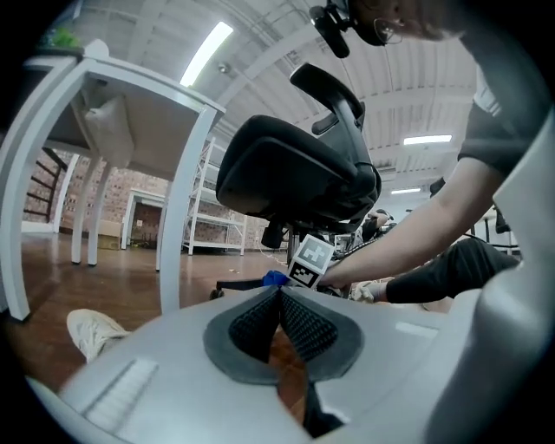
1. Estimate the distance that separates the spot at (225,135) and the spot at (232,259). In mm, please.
~2840 mm.
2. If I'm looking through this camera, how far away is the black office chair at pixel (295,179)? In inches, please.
~10.7 in.
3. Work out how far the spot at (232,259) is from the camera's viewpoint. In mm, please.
~1757 mm.
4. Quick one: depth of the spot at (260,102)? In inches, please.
~85.3 in.
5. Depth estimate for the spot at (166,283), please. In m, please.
~0.256 m.
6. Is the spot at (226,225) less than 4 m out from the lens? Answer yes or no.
Yes.
